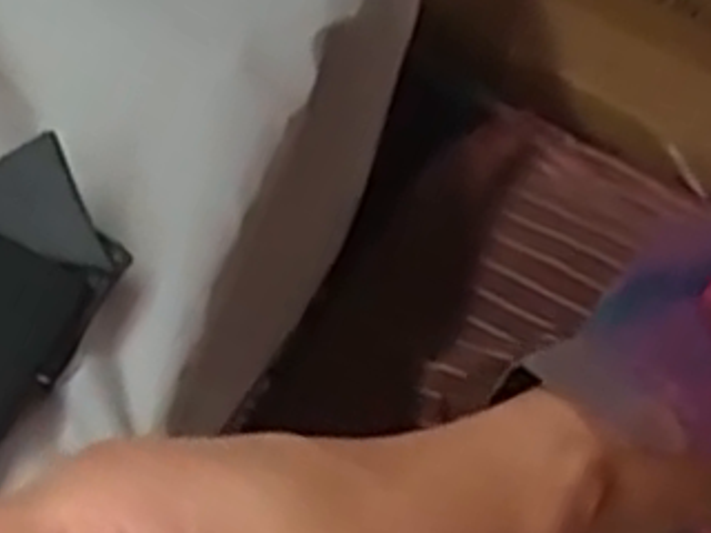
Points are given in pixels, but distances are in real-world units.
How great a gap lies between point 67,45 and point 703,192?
1.004ft

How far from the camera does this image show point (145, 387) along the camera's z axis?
40.5 centimetres

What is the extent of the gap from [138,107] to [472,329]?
184 millimetres

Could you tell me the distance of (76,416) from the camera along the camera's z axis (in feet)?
1.302

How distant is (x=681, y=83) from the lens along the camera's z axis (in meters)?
0.587

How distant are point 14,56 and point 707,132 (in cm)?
29.9

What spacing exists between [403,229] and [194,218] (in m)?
0.169

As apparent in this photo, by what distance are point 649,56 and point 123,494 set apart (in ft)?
1.307

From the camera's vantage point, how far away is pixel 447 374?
54.2cm

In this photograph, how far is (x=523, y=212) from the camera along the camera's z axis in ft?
1.908

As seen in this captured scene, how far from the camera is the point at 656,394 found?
0.945 ft

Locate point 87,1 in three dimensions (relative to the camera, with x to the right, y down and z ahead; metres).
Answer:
(-0.086, -0.085, 0.449)

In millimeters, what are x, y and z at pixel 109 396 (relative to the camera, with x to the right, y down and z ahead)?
(-72, 38, 401)

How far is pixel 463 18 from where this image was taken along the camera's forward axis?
0.623m

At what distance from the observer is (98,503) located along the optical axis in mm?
234

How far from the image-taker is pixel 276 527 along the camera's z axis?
0.769 ft

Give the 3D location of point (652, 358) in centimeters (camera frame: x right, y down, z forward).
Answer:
(6.1, 2.0, 29.9)
